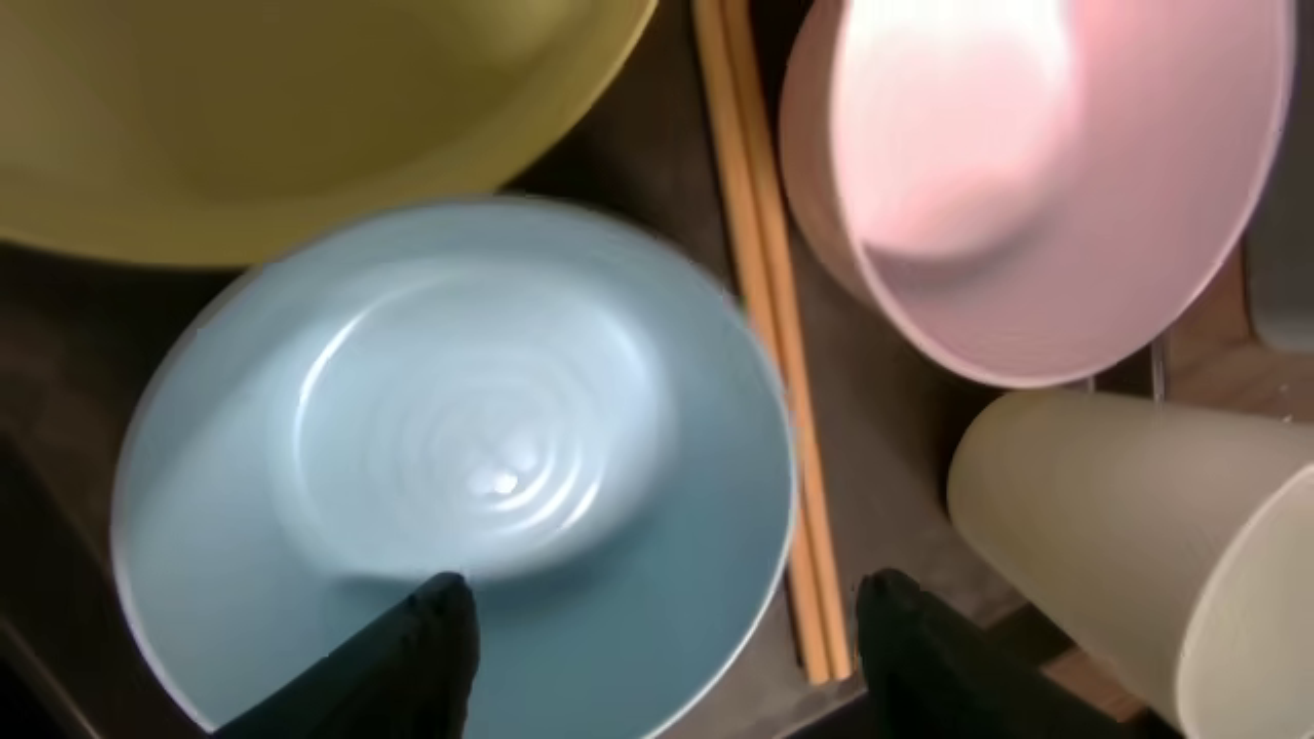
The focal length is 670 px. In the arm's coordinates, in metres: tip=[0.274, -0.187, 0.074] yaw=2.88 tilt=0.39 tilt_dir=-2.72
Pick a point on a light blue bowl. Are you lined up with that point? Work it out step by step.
Light blue bowl: pixel (454, 452)
Where the gripper would land: (562, 437)
Offset right in the image: about -0.026 m
Offset up in the image: about -0.002 m
Image right, in the arm's axes = (cos(yaw), sin(yaw)) = (cos(2.88), sin(2.88)) = (-0.966, 0.259)
Image up, in the arm's axes = (-sin(yaw), cos(yaw)) = (-0.259, -0.966)
Move = offset right * image right + offset up * image up = -0.026 * (-0.966, 0.259) + (-0.002) * (-0.259, -0.966) = (0.026, -0.005) m
Goal = tip + move = (0.274, -0.187) + (0.026, -0.005) = (0.300, -0.192) m
Distance to move = sqrt(0.026^2 + (-0.005)^2) = 0.026 m
Lined up (within 0.02 m)? 0.026 >= 0.02, so no
